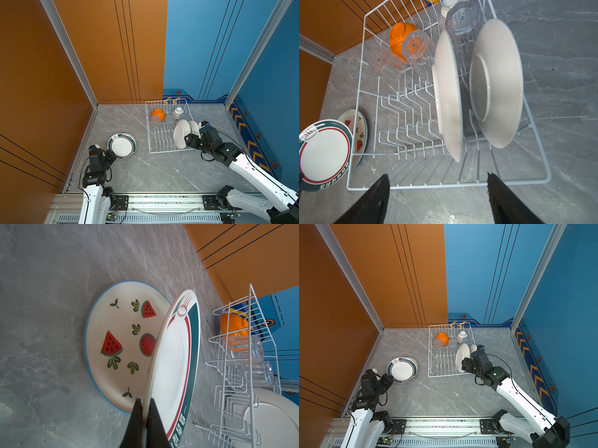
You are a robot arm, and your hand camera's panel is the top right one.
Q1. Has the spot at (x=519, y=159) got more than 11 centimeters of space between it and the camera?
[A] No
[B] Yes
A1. [B]

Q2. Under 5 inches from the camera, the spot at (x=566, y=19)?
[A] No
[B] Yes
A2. [A]

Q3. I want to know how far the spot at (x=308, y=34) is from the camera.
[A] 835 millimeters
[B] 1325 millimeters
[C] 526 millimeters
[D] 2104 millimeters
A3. [C]

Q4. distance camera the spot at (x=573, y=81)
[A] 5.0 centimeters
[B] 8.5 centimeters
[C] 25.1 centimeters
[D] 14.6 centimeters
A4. [C]

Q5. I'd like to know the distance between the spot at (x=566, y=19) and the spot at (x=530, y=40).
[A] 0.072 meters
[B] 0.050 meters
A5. [A]

